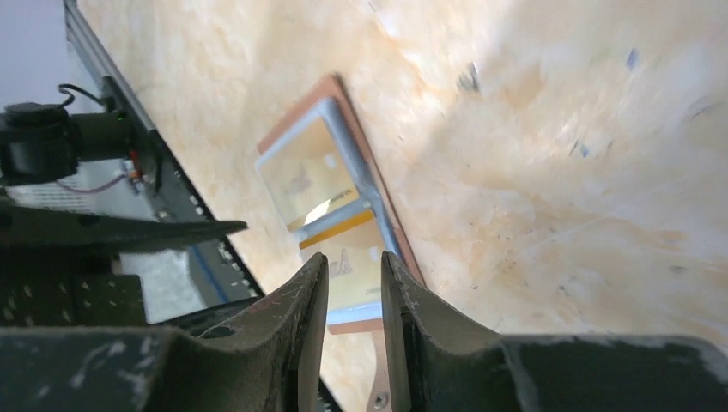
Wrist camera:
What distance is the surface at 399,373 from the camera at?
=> 3.3 inches
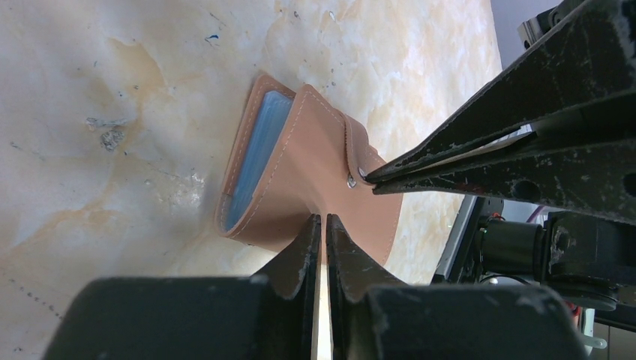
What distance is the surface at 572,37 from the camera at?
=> 2.8 inches
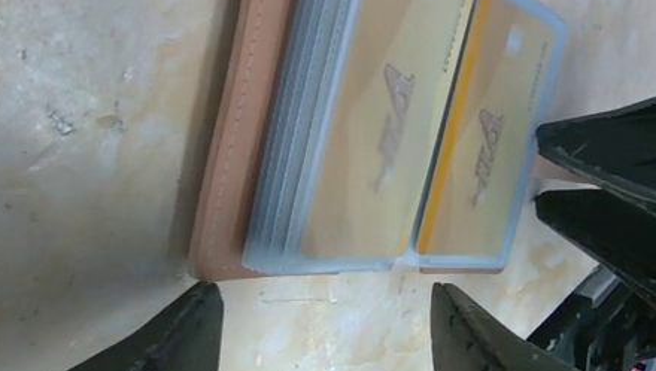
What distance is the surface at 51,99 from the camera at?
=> 4.8 inches
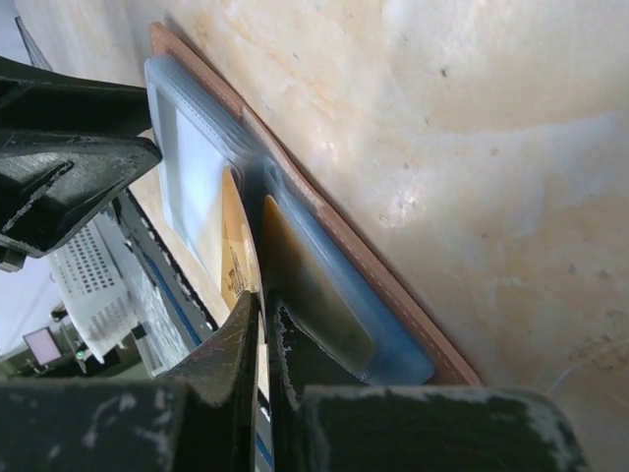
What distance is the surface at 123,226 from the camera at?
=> 18.0 inches
